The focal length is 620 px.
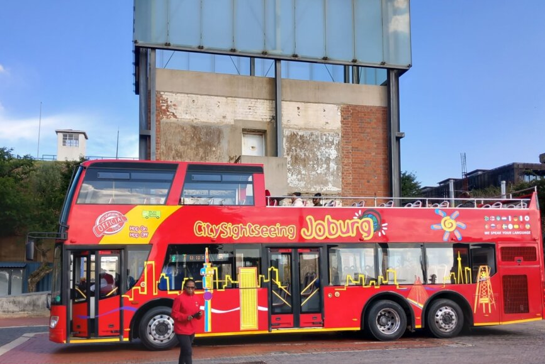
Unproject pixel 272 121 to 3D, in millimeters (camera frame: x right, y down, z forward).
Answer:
(13, -2265, 22859)

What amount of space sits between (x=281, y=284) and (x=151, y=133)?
9.51 metres

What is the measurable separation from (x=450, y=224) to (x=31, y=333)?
12.0 m

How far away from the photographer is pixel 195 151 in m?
21.9

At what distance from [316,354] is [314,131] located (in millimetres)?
11888

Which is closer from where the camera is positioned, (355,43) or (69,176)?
(355,43)

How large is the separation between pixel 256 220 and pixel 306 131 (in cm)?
975

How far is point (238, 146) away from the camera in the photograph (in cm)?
2227

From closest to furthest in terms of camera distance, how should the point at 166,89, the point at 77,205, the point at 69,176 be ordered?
the point at 77,205
the point at 166,89
the point at 69,176

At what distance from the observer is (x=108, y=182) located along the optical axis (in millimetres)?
13089

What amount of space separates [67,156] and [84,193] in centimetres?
5980

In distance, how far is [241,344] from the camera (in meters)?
14.3

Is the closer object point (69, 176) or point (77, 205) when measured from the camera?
point (77, 205)

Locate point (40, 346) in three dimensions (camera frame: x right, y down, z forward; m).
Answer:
(-5.39, 3.83, 14.56)

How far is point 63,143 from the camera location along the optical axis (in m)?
70.5

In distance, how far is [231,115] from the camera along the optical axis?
22.5 m

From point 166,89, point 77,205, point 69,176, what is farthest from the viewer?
point 69,176

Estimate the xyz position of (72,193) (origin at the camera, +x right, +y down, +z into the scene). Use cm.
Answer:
(-416, 25, 1296)

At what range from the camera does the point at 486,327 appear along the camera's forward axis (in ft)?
56.5

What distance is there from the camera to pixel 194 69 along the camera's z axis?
73.6ft

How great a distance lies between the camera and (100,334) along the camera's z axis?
1283 centimetres

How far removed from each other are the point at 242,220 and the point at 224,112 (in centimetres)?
941
